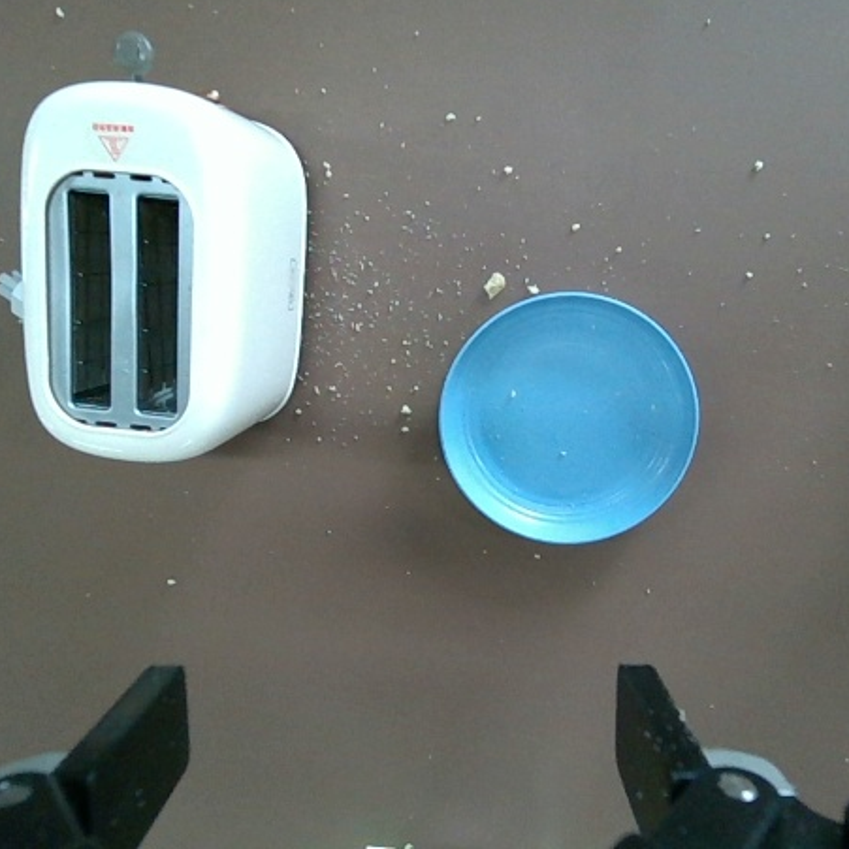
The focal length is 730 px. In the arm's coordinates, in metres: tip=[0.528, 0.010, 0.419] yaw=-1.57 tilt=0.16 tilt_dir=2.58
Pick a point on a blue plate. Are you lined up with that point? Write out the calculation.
Blue plate: at (567, 401)
Going straight down, the gripper lands at: (482, 366)
Error right in the image ≈ 0.066 m
Error up in the image ≈ -0.030 m
Image right, in the arm's axes = (cos(yaw), sin(yaw)) = (cos(-1.57), sin(-1.57)) = (0.001, -1.000)
Image up, in the arm's axes = (-sin(yaw), cos(yaw)) = (1.000, 0.001)
Move = error right × image right + error up × image up = 0.066 × (0.001, -1.000) + (-0.030) × (1.000, 0.001) = (-0.030, -0.066) m
New position = tip + move = (0.528, 0.010) + (-0.030, -0.066) = (0.498, -0.056) m
Distance to move = √((-0.030)² + (-0.066)²) = 0.072 m
Lined up (within 0.02 m)? 0.072 ≥ 0.02, so no
